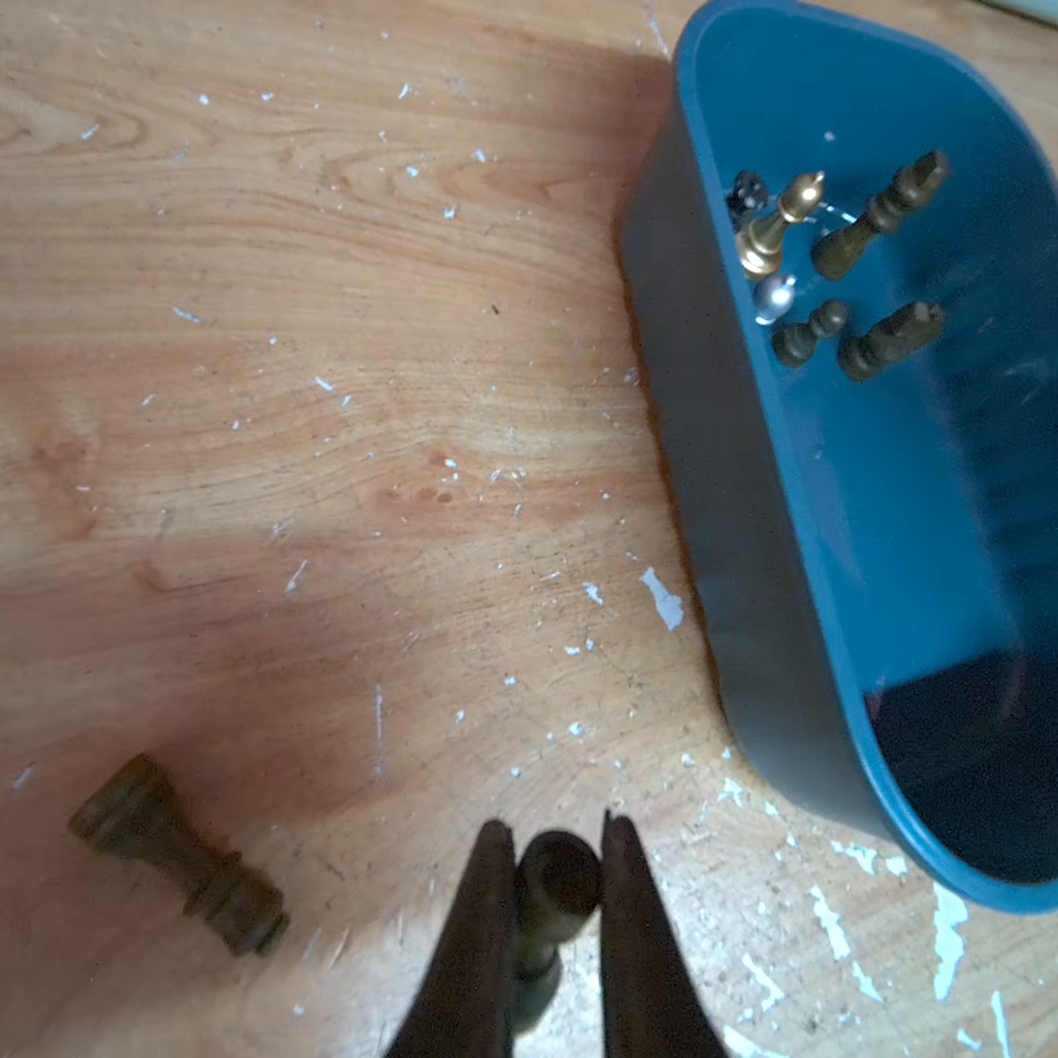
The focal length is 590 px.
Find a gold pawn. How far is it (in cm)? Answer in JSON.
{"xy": [760, 236], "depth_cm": 22.6}
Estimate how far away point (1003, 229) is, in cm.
23.0
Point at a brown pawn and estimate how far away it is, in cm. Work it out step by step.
Pixel: (130, 824)
Edge pixels: (102, 787), (280, 937)
Apparent span = √((280 - 102)² + (937 - 787)²) = 233 px
True span ≈ 4.8 cm
Distance = focal length × true span / apparent span = 590 × 4.8 / 233 = 12.2 cm
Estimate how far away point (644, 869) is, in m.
0.081
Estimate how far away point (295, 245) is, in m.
0.182
